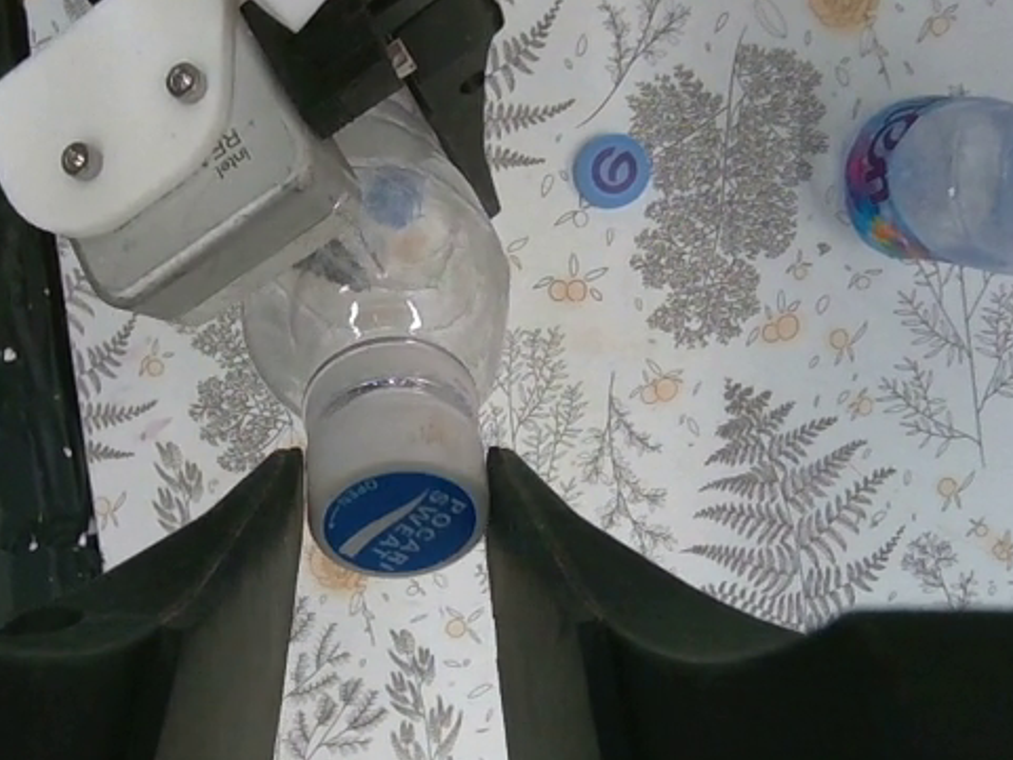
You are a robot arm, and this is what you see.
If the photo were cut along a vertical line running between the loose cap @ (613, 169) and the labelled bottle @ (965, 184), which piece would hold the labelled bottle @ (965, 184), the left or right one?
right
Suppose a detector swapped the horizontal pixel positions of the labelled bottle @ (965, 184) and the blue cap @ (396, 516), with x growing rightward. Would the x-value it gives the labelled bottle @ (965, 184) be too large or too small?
too small
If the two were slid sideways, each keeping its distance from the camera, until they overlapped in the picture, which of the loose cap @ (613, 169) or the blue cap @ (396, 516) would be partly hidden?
the loose cap
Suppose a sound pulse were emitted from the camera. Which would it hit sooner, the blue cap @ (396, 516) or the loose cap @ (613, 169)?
the blue cap
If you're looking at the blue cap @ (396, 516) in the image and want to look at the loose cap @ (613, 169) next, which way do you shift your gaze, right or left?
right
